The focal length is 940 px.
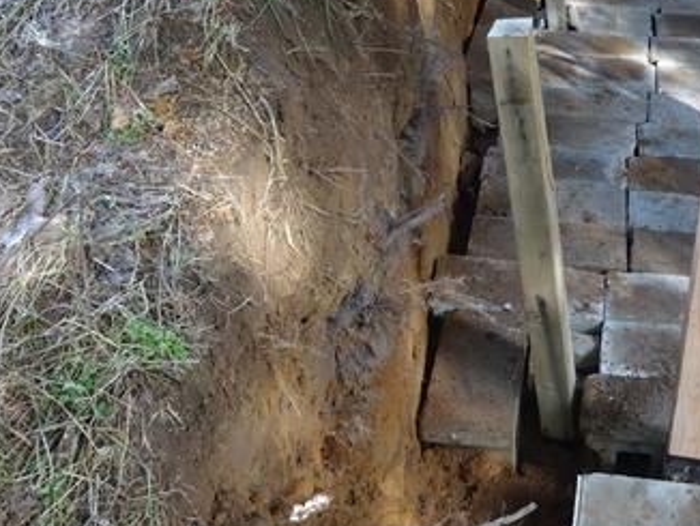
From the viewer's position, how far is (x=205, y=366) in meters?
2.15

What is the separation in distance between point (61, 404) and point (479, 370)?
1.67 meters

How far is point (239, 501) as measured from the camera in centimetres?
220

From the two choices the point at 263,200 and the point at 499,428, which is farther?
the point at 499,428

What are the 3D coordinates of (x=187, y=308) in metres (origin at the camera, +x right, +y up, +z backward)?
(-0.36, -0.09, -2.16)

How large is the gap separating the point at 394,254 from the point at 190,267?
95 cm

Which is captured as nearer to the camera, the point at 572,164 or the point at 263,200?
the point at 263,200

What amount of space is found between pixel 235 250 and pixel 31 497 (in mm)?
694

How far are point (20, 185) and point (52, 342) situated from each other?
0.42m

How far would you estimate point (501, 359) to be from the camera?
10.9 feet

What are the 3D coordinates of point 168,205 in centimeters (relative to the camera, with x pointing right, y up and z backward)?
(-42, 14, -224)

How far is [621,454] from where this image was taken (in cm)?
331

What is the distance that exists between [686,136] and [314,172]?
230 cm

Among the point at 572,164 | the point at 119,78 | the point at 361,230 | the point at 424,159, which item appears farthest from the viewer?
the point at 572,164

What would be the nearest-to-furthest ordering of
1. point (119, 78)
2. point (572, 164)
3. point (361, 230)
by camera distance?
point (119, 78), point (361, 230), point (572, 164)

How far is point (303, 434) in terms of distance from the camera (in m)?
2.47

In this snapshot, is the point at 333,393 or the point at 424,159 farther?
the point at 424,159

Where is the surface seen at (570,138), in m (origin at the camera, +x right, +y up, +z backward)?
(1.02, 0.58, -4.27)

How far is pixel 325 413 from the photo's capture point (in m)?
2.60

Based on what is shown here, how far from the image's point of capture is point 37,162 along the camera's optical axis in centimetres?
230

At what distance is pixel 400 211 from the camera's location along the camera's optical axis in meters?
3.17

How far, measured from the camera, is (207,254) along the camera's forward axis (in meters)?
2.24

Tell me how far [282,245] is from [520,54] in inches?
31.2
